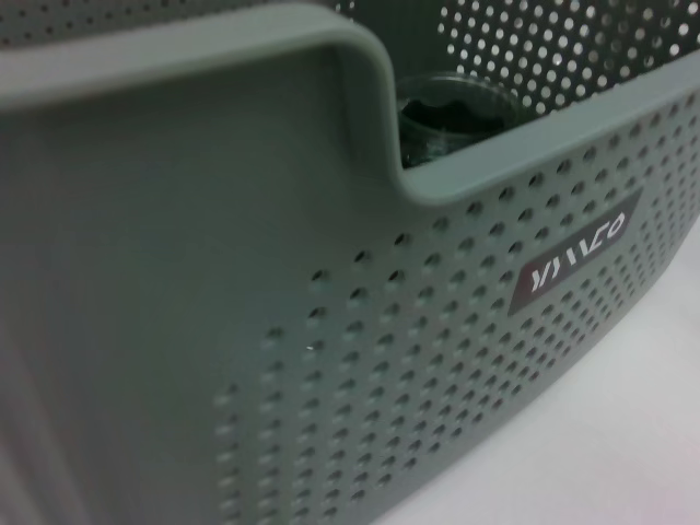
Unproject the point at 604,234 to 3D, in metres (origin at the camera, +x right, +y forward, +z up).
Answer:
(0.080, 0.205, 0.010)

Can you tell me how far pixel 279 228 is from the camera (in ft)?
0.364

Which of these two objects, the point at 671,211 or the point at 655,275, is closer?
the point at 671,211

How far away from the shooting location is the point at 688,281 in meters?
0.353

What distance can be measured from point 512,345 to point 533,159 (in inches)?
3.59

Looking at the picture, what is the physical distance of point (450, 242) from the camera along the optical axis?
5.77 inches

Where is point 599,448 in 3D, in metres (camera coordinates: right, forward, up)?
(0.104, 0.271, -0.073)

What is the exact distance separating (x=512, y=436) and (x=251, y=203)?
0.204 m

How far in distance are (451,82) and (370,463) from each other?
0.885 feet

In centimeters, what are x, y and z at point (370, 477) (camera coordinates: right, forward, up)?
(0.8, 20.1, -6.3)

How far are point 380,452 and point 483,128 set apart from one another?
0.810ft

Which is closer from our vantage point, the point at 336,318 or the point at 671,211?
the point at 336,318

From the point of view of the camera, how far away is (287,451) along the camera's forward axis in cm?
16.0

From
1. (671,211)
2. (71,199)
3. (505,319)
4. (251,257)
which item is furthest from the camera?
(671,211)

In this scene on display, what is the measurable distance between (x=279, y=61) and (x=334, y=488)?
0.137 metres

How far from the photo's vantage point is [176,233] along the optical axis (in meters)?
0.099

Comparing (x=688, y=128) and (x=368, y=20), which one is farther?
(x=368, y=20)

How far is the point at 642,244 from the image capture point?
0.245 m

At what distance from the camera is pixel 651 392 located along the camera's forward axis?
0.968ft

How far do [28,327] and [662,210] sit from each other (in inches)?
8.46

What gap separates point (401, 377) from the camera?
17.3 cm

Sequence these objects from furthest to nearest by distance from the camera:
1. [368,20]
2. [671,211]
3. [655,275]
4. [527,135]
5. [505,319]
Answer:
[368,20] → [655,275] → [671,211] → [505,319] → [527,135]

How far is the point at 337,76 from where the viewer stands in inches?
3.54
